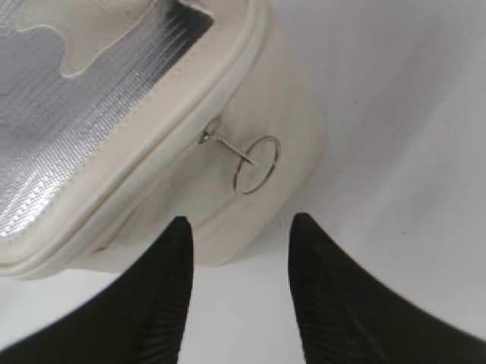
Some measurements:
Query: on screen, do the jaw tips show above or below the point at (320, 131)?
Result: below
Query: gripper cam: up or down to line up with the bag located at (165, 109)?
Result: up
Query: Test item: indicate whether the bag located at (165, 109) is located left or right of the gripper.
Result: left
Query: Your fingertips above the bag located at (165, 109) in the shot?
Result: no
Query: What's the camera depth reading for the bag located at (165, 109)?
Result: 12.5 cm
